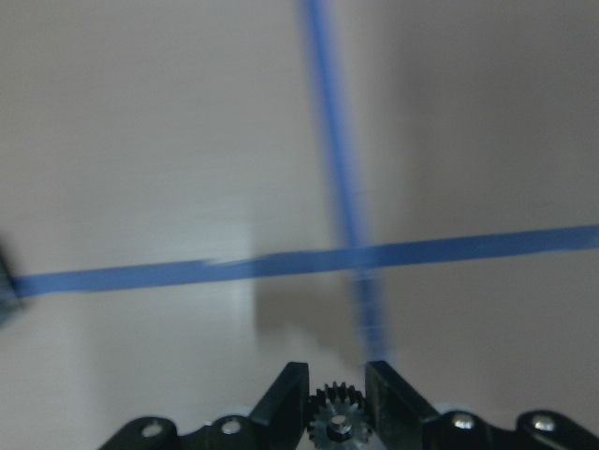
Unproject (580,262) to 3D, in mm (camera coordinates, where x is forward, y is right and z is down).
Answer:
(185, 119, 15)

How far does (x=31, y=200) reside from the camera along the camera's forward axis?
19.2 cm

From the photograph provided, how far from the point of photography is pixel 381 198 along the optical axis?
186mm

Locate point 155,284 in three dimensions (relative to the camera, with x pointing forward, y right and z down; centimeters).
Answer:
(19.4, -6.5, 2.6)

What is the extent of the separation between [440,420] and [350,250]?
0.089 meters

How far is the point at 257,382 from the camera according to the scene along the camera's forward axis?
0.197 metres

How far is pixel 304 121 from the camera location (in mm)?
184

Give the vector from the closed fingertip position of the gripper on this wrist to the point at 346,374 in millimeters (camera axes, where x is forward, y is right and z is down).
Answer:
(34, 8, 9)

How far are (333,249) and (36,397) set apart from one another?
6.11 inches

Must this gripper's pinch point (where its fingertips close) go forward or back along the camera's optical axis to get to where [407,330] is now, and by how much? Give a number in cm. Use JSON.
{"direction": "forward", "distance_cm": 3.1}

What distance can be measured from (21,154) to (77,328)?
8.1 cm

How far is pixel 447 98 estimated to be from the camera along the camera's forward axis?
0.593 ft

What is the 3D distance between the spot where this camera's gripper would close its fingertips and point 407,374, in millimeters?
48

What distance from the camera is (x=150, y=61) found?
184 millimetres

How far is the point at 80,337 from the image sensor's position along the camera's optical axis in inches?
7.80

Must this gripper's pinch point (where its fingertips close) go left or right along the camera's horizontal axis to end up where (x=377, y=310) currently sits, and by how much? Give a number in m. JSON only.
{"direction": "right", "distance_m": 0.021}

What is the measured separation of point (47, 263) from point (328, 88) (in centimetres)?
14.6

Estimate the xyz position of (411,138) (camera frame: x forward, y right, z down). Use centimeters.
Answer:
(18.3, 4.6, -3.7)

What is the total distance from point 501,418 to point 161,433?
0.521ft

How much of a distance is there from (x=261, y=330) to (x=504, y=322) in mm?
106

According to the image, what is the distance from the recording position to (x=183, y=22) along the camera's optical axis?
18.2cm

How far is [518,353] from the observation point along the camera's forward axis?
7.49 inches
